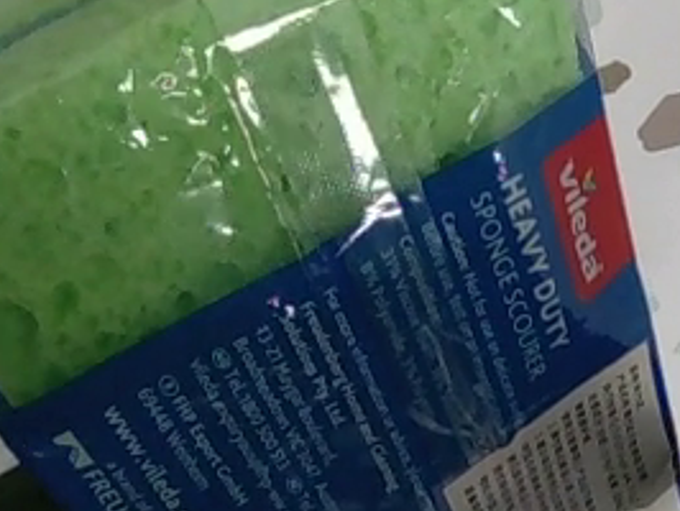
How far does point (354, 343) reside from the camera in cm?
10.3

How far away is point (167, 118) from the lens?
3.40 inches

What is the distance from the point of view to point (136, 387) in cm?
9.6

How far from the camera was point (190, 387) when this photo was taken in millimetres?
98

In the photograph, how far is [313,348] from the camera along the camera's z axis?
10.1 cm

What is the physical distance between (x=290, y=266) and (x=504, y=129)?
2.5 cm

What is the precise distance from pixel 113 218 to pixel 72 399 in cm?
1.8

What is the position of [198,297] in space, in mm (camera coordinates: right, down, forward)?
(-13, 4, 94)

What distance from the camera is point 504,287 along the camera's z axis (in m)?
0.107

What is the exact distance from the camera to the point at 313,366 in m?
0.102

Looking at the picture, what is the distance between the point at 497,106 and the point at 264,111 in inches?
0.92

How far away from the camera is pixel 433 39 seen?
0.305ft

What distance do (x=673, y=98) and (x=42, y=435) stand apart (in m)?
0.147

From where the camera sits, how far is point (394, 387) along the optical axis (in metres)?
0.107

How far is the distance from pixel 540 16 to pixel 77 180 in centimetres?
4.5

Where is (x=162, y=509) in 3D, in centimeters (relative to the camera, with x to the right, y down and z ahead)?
(-1.8, 2.6, 10.3)

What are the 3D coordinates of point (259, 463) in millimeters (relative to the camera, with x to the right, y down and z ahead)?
(-8, 22, 105)

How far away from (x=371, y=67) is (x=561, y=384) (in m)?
0.045
